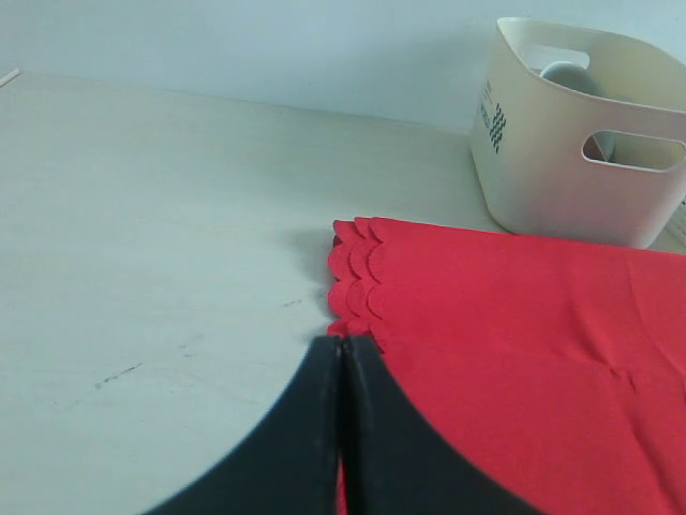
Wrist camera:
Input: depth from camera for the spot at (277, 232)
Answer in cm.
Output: about 44.2cm
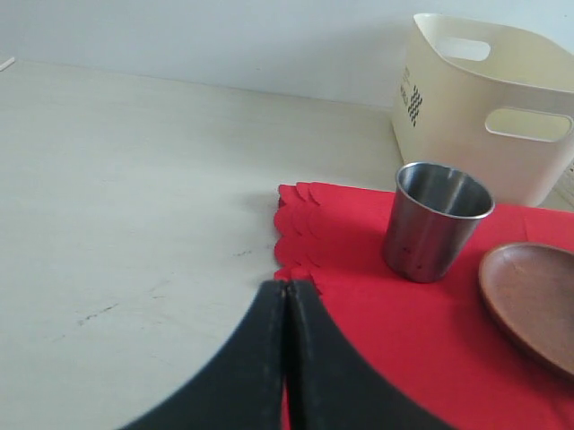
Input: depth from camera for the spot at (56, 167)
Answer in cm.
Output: about 43.7cm
